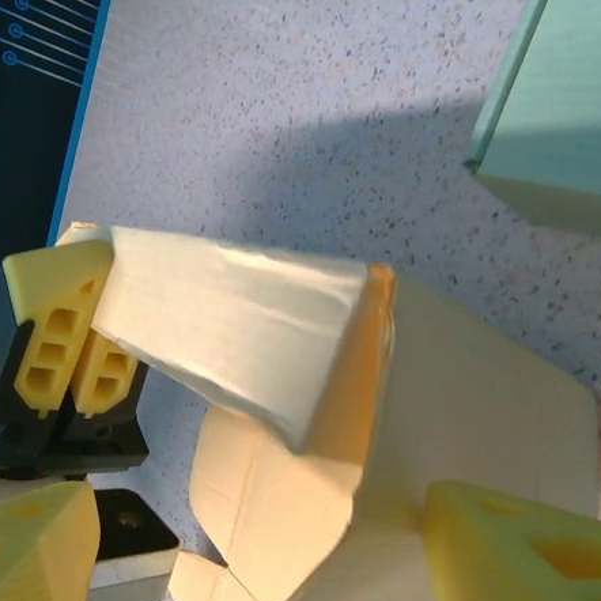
What is the forward (approach-axis) distance from the jaw tips to the paper box located at <392, 393>? Answer in mm. Roughly is fine. Number only.
Answer:
9
I'm aiming for the paper box located at <392, 393>: left or right from here?
Answer:
right
Estimate the left/right move needed to align the gripper with the green box located at <579, 135>. Answer in mm. Roughly is fine.
Answer:
80 to the right
how far ahead along the gripper direction is the green box located at <579, 135>
Answer in mm. Roughly is fine. Number only.
Answer:
69
